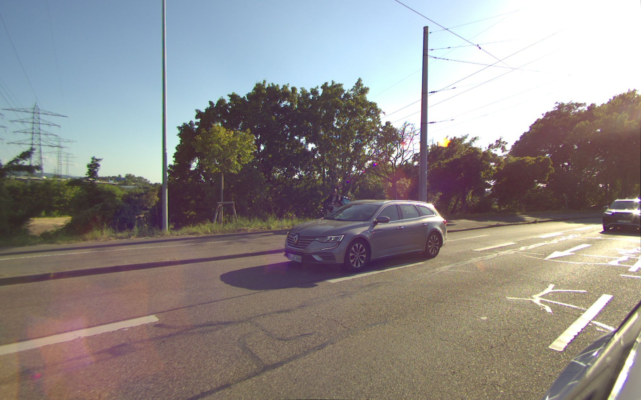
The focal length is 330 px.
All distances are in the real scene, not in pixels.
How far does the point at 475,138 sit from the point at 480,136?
1.16m

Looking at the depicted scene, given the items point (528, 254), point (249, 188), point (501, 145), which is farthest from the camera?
point (501, 145)

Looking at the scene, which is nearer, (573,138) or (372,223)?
(372,223)

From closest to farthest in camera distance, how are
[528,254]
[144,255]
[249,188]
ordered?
[144,255], [528,254], [249,188]

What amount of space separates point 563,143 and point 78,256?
61805mm

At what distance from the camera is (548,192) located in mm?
51260

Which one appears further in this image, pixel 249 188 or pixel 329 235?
pixel 249 188

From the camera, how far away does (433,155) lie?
34321 mm

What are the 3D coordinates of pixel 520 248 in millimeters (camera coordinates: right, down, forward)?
(6080, 1512, 9856)

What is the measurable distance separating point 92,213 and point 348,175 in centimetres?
1434

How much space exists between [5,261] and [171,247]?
3096 millimetres

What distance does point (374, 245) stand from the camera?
280 inches

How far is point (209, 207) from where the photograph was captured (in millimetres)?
18017

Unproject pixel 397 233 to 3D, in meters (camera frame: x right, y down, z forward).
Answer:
(1.87, 0.83, 7.59)

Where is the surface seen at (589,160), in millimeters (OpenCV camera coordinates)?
(34760, -4405, 42133)

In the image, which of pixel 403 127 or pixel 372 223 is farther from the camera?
pixel 403 127

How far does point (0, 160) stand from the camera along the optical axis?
1090 centimetres

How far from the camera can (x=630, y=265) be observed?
764 cm

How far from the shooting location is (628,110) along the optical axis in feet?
152

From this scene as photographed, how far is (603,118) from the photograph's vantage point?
43288 mm

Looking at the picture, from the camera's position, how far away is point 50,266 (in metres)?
6.20

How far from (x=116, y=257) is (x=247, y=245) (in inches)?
125

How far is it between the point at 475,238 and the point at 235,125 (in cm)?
1383
